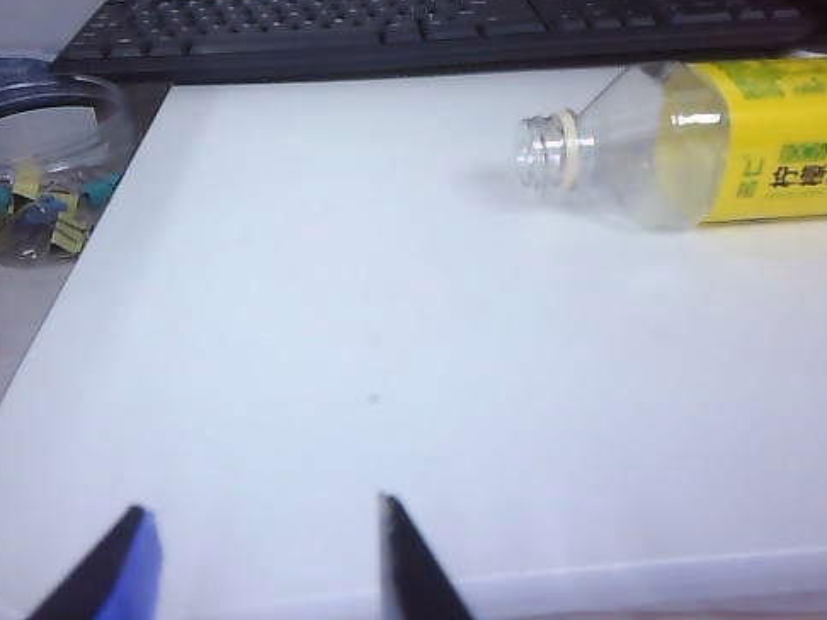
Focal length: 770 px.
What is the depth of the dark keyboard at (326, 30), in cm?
46.1
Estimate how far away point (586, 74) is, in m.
0.45
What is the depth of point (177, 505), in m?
0.22
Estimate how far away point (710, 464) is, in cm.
22.0
